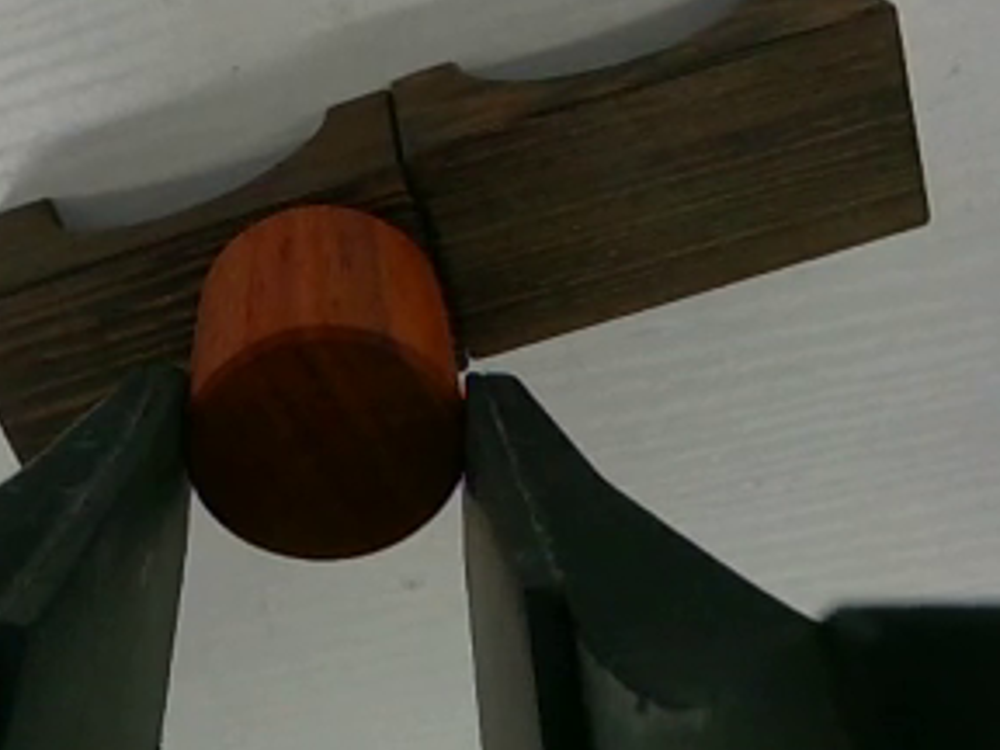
Asked which side of the orange cylinder at (321,380) the dark brown wooden block at (717,161) is on, which answer would be the truth, left or right? -> right
The orange cylinder at (321,380) gets reached by a sideways scan starting at the image centre if the scan goes which way, right or left? -> left
